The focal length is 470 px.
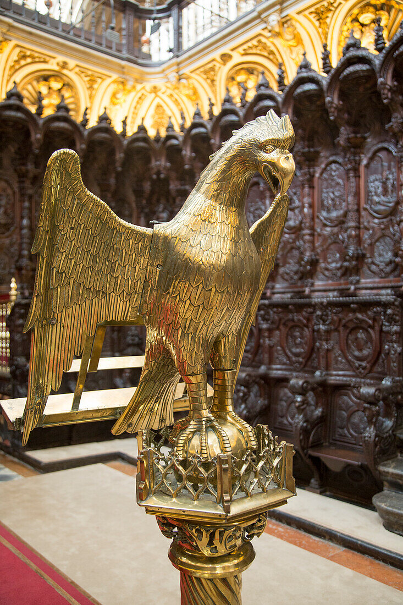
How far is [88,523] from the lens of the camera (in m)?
2.81

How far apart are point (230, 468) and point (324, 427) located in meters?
3.08

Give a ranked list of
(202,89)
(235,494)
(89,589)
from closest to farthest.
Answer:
(235,494) → (89,589) → (202,89)

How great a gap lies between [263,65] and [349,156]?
4.39ft

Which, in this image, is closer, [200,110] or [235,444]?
[235,444]

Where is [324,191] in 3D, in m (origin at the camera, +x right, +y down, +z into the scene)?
(1.04, -0.94, 4.02)

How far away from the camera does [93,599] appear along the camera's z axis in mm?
1984

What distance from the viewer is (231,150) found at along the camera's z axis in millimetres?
1112

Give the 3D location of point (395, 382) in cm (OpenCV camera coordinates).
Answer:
(138, 57, 336)

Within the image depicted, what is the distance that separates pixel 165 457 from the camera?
3.59 ft

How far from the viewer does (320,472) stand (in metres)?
3.58

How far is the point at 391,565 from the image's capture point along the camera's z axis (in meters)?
2.46

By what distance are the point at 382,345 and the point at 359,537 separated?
145 centimetres

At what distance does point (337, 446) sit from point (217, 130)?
9.43 feet

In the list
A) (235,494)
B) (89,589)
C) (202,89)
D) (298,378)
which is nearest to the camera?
(235,494)

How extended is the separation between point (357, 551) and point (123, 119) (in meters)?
4.60

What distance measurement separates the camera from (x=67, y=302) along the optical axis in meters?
1.12

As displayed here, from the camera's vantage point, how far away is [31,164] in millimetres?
4637

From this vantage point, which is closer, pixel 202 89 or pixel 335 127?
pixel 335 127

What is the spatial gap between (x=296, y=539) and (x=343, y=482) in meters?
0.87

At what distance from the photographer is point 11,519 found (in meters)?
2.86

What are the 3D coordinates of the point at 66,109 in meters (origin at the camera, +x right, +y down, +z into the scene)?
(-1.30, -1.85, 4.55)

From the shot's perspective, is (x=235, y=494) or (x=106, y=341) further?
(x=106, y=341)
